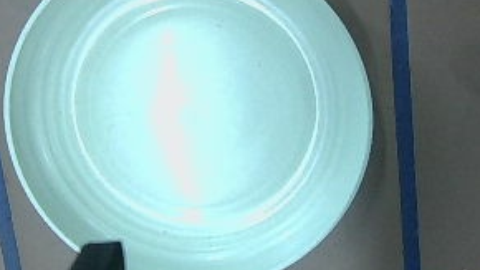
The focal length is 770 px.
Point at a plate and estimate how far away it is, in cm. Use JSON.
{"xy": [187, 116], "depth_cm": 43.4}
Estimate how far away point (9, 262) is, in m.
0.463
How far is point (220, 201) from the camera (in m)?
0.446
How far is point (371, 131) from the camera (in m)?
0.420
